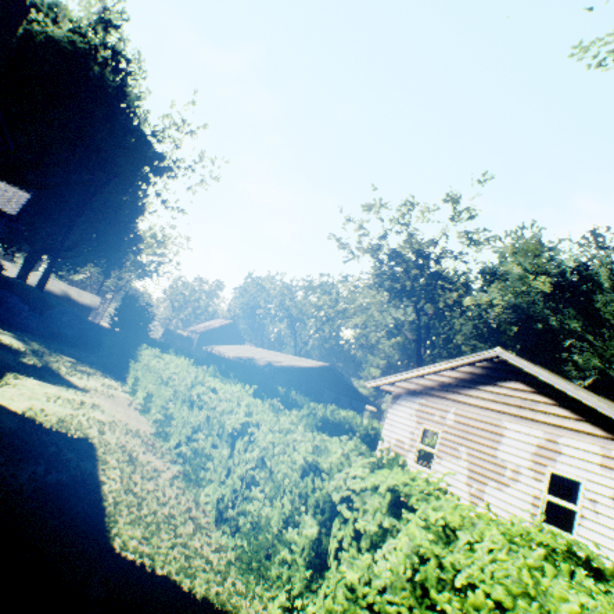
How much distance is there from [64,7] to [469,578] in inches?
1841

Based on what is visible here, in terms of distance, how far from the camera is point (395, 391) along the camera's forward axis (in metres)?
20.3

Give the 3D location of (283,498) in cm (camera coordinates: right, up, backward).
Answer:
(-41, -291, -706)

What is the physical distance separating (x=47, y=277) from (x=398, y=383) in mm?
30755

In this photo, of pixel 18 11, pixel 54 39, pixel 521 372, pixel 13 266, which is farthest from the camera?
pixel 13 266

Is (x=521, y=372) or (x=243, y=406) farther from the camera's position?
(x=521, y=372)

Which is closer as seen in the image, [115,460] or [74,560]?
[74,560]

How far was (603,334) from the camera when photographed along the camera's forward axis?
62567 millimetres

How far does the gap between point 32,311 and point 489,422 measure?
32.5 meters

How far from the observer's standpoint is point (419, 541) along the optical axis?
469 centimetres

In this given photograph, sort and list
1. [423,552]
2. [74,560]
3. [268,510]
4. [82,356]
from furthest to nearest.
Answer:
[82,356] > [268,510] > [74,560] > [423,552]

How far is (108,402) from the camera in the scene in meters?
16.2

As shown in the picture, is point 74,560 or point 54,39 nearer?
point 74,560

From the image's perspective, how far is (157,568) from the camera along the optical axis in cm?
611

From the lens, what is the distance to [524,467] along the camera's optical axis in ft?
47.8

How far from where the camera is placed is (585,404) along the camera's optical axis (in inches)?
543

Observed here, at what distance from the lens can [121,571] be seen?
18.3ft

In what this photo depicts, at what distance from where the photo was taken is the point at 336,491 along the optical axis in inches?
241

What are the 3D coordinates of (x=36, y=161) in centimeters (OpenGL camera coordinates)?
(-2785, 1498, -4165)

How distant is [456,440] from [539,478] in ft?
10.2

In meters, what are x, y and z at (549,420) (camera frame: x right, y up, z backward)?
(7.08, -3.30, -14.46)

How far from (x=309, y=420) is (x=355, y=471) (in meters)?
3.63

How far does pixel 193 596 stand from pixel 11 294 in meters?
32.4
